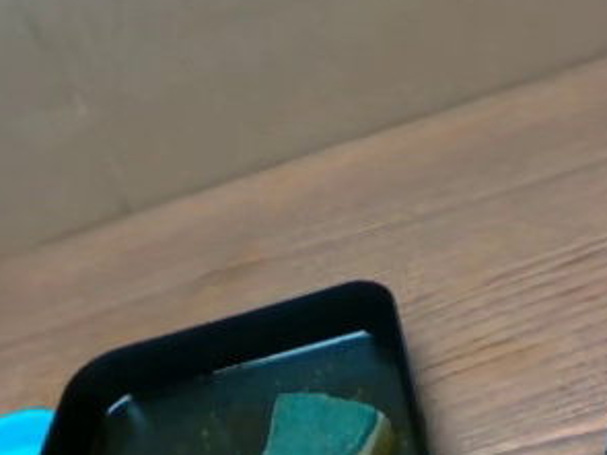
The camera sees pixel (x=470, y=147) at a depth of 55cm.
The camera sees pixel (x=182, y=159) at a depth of 63cm.
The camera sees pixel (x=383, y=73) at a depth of 60cm.
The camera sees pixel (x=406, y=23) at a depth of 58cm.
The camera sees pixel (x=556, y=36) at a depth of 60cm.
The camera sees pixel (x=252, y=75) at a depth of 59cm.
